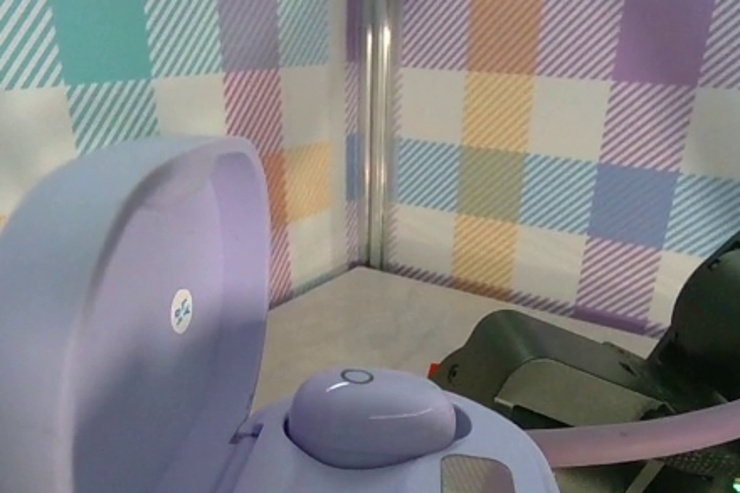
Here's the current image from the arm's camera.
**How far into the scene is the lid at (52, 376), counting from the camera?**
Roughly 4.2 cm from the viewpoint.

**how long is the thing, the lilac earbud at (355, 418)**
I make the lilac earbud at (355, 418) about 2.1 cm.

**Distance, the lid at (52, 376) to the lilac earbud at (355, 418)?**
4.1 cm or so.

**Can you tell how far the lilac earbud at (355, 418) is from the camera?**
Somewhere near 7.9 cm.

